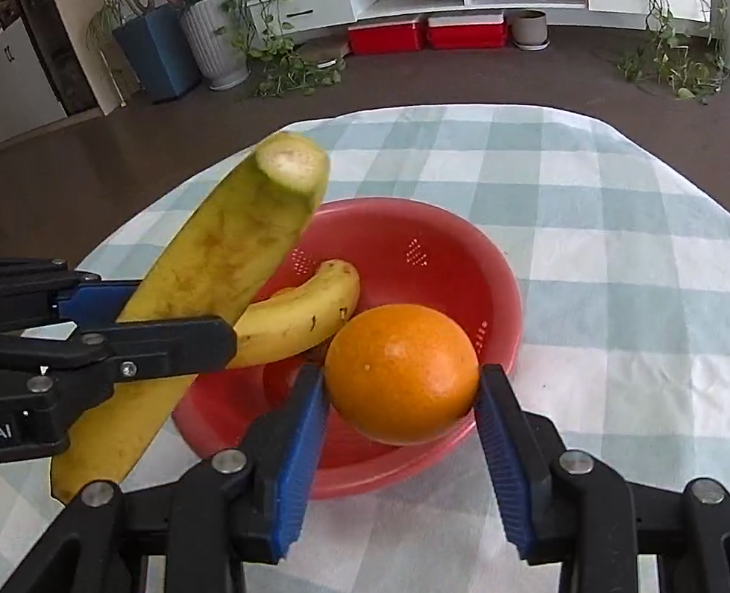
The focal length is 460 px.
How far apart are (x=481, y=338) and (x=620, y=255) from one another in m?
0.133

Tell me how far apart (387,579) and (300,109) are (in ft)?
5.760

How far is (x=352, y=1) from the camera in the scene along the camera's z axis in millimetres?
1646

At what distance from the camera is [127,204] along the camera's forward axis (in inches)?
62.11

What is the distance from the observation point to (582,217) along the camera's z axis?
1.017 ft

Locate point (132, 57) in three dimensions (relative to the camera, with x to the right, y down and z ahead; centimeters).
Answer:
(-130.5, -126.3, 201.5)

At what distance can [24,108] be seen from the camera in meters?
2.663

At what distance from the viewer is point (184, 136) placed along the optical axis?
1.832 meters

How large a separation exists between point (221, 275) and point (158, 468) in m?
0.187

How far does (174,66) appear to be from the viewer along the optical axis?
6.784ft

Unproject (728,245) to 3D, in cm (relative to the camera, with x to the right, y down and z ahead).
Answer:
(26.4, -3.2, 25.5)

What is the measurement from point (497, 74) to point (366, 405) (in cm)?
175.8

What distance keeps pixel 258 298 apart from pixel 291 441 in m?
0.219

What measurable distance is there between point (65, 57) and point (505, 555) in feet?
11.087

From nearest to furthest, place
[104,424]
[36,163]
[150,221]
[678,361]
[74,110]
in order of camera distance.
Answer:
1. [104,424]
2. [678,361]
3. [150,221]
4. [36,163]
5. [74,110]

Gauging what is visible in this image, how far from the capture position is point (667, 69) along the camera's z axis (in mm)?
1246

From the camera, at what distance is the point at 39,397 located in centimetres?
8.1

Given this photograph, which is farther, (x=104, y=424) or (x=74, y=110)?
(x=74, y=110)

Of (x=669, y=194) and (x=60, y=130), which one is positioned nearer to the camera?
(x=669, y=194)

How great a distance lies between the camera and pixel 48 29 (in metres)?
2.090

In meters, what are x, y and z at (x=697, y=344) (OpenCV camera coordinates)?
(0.195, 0.033, 0.218)

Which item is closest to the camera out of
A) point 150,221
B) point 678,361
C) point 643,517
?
point 643,517
